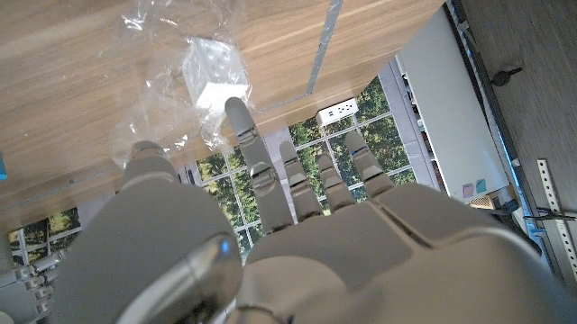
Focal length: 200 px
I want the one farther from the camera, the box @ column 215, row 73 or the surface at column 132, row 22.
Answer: Checking the box @ column 215, row 73 against the surface at column 132, row 22, the farther from the camera turns out to be the box @ column 215, row 73.
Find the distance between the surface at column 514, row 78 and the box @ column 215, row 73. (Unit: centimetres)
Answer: The Euclidean distance from the surface at column 514, row 78 to the box @ column 215, row 73 measures 182.2 centimetres.
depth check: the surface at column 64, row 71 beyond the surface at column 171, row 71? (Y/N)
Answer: N
